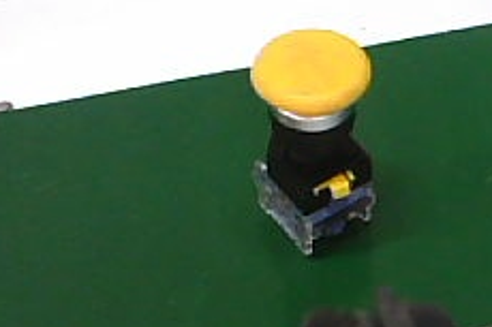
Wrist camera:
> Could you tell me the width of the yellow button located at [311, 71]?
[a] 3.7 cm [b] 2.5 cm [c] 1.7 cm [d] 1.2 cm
a
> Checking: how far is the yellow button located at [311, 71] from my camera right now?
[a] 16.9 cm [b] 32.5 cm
b
